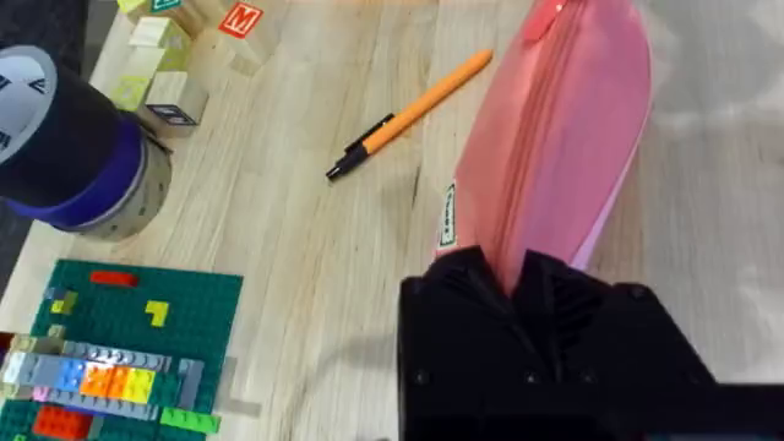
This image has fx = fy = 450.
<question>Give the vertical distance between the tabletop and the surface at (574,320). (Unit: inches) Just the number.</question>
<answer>5.4</answer>
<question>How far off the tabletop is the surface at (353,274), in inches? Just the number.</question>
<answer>0.0</answer>
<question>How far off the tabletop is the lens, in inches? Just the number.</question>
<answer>10.6</answer>
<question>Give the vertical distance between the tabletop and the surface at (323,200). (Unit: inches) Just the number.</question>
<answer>0.0</answer>
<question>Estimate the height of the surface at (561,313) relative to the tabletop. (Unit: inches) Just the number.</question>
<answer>5.3</answer>
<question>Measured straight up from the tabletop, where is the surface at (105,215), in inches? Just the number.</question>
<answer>1.1</answer>
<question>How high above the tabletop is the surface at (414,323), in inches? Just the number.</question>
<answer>6.0</answer>
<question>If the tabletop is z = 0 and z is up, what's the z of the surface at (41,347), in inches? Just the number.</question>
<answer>2.6</answer>
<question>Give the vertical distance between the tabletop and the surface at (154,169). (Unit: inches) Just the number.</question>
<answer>0.6</answer>
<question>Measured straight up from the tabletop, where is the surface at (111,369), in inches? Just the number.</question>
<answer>2.4</answer>
